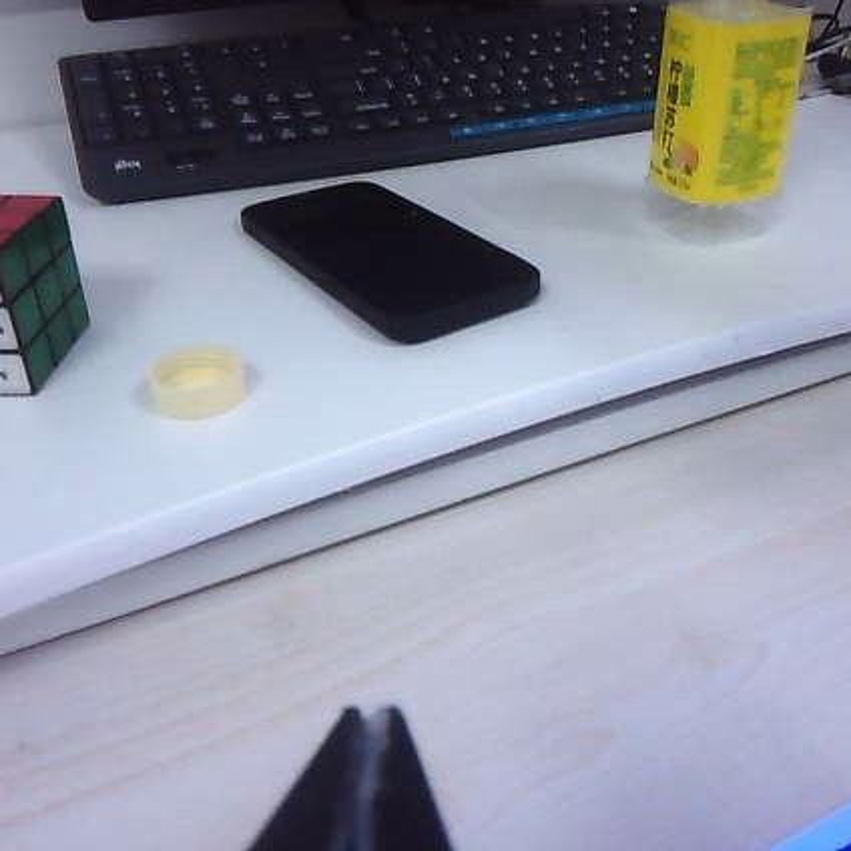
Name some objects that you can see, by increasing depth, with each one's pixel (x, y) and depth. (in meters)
black smartphone: [406, 269], 0.406 m
black keyboard: [181, 119], 0.537 m

